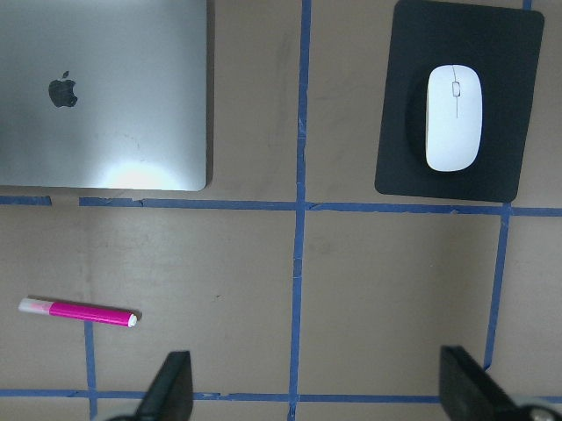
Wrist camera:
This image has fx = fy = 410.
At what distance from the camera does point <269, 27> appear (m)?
Around 0.432 meters.
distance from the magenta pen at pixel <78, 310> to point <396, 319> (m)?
Around 0.375 meters.
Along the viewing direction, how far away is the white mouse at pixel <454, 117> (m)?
Around 0.424 meters.
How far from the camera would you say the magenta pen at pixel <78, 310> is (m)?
Around 0.471 meters.
